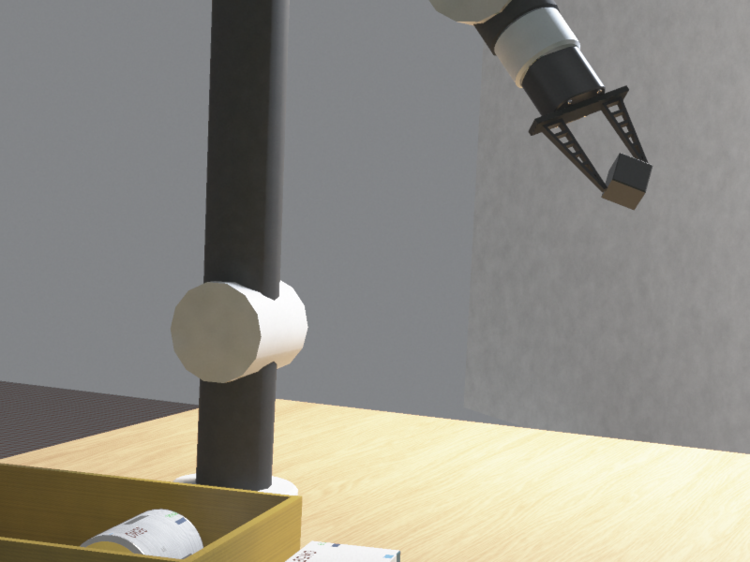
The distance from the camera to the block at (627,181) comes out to 5.1 feet.
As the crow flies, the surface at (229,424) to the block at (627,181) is 1.5 feet.
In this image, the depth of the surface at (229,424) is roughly 5.6 feet.
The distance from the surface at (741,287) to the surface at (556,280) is 3.3 feet.
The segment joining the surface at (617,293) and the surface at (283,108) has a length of 13.6 feet.
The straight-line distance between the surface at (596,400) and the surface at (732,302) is 2.6 feet.
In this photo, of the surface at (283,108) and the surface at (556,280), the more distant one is the surface at (556,280).
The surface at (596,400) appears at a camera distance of 19.2 feet.
